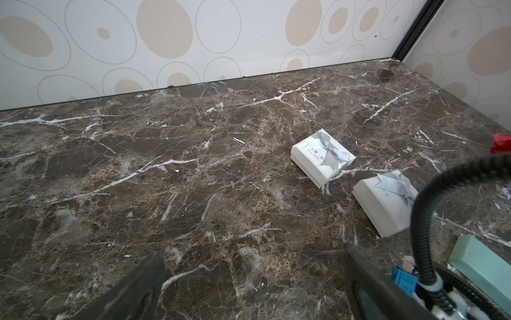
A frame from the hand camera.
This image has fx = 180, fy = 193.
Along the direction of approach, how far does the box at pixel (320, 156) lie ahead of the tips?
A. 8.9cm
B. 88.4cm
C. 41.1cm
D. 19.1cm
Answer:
D. 19.1cm
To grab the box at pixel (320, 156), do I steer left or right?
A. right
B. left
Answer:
A. right
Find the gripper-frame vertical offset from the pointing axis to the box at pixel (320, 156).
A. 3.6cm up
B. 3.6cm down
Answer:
B. 3.6cm down
